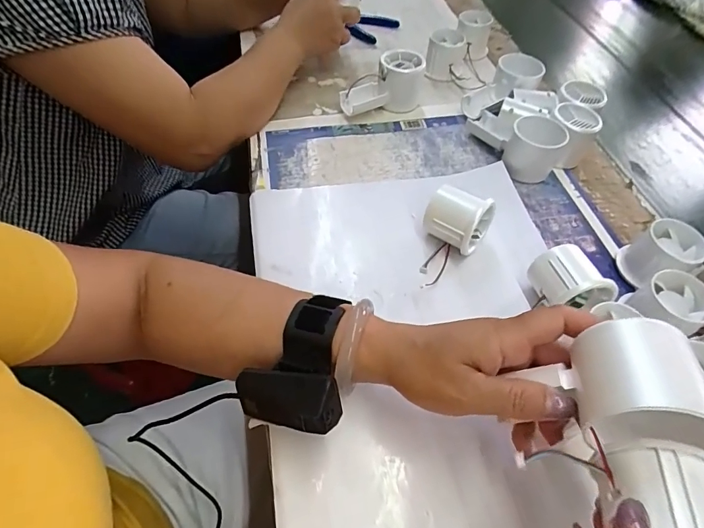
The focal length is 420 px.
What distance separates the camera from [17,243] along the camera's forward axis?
24.6 cm

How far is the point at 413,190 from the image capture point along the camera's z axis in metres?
0.46

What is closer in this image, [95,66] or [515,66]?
[95,66]

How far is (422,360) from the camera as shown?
9.70 inches

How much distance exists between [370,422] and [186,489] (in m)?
0.22

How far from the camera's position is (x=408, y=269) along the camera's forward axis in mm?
399

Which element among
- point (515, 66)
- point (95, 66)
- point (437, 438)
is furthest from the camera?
point (515, 66)

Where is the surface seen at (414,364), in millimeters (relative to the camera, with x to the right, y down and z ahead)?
(38, 60, 247)

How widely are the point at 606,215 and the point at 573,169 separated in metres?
0.08

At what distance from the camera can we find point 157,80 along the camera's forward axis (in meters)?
0.41

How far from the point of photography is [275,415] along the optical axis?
0.890 ft

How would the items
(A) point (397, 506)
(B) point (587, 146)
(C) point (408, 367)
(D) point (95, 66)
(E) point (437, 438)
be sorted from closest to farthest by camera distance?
(C) point (408, 367) → (A) point (397, 506) → (E) point (437, 438) → (D) point (95, 66) → (B) point (587, 146)

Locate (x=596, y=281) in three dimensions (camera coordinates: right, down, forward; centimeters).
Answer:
(19.5, 1.4, 32.8)

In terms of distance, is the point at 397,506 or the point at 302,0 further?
the point at 302,0

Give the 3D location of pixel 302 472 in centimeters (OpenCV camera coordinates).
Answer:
(-3.4, 14.6, 29.3)

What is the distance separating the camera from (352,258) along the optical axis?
40.7cm

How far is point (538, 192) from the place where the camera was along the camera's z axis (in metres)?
0.47

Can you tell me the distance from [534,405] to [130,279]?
0.28m

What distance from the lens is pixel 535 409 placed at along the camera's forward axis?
0.22 metres

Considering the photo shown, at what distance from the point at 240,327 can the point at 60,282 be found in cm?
11.1

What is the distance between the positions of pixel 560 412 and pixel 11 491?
0.27 meters

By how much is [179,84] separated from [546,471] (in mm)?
474
